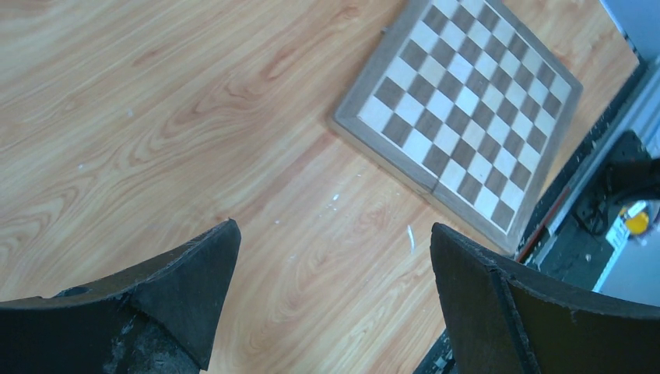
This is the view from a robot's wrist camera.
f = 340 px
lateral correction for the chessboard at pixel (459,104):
0.15 metres right
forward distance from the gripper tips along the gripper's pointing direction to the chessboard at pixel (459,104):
0.26 metres
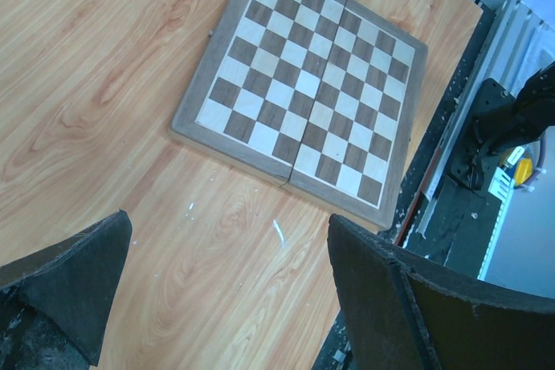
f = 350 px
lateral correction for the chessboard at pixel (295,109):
0.08 metres right
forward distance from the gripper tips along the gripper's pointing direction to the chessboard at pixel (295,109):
0.25 metres
